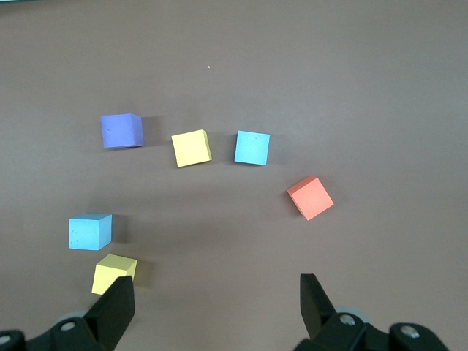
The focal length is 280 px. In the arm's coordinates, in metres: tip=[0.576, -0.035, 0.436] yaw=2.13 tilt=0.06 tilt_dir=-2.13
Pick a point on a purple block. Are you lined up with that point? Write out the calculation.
Purple block: pixel (122, 129)
Where the gripper would land: (233, 191)
Error right in the image ≈ -0.206 m
Error up in the image ≈ 0.127 m
Image right, in the arm's axes = (cos(yaw), sin(yaw)) = (cos(2.13), sin(2.13)) = (-0.531, 0.848)
Image up, in the arm's axes = (-sin(yaw), cos(yaw)) = (-0.848, -0.531)
Move = error right · image right + error up · image up = -0.206 · (-0.531, 0.848) + 0.127 · (-0.848, -0.531) = (0.002, -0.242) m
Goal = tip + move = (0.576, -0.035) + (0.002, -0.242) = (0.578, -0.277) m
Distance to move = √(0.002² + (-0.242)²) = 0.242 m
Lined up (within 0.02 m)? 0.242 ≥ 0.02, so no
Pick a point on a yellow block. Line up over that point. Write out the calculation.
Yellow block: pixel (191, 145)
Where the gripper would land: (233, 191)
Error right in the image ≈ -0.078 m
Error up in the image ≈ 0.095 m
Image right, in the arm's axes = (cos(yaw), sin(yaw)) = (cos(2.13), sin(2.13)) = (-0.531, 0.848)
Image up, in the arm's axes = (-sin(yaw), cos(yaw)) = (-0.848, -0.531)
Move = error right · image right + error up · image up = -0.078 · (-0.531, 0.848) + 0.095 · (-0.848, -0.531) = (-0.039, -0.117) m
Goal = tip + move = (0.576, -0.035) + (-0.039, -0.117) = (0.537, -0.152) m
Distance to move = √((-0.039)² + (-0.117)²) = 0.123 m
Lined up before the move (within 0.02 m)? 0.123 ≥ 0.02, so no
